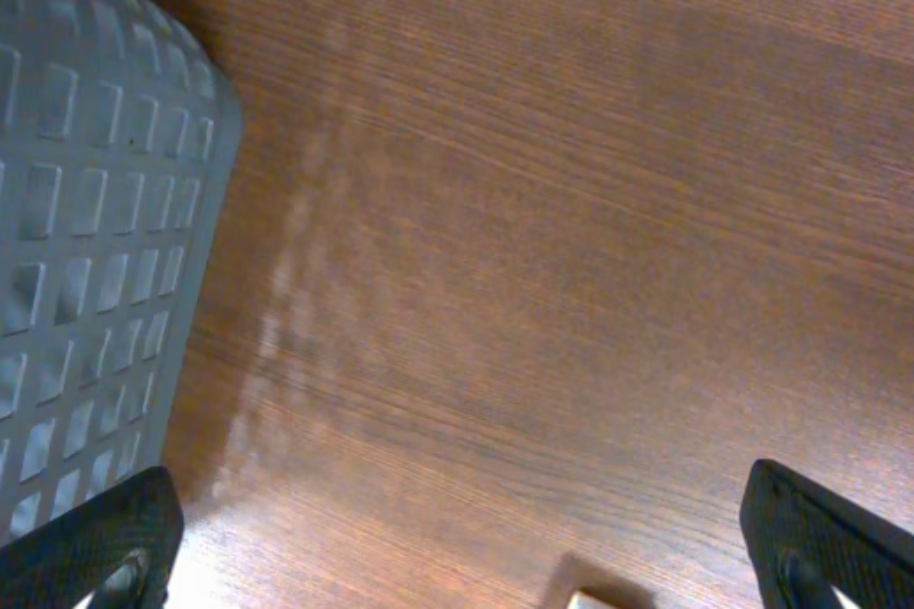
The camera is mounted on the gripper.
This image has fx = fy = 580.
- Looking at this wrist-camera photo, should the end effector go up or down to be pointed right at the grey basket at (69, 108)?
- up
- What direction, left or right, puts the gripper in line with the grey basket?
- left
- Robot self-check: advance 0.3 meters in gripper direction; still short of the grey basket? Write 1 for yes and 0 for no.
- 0
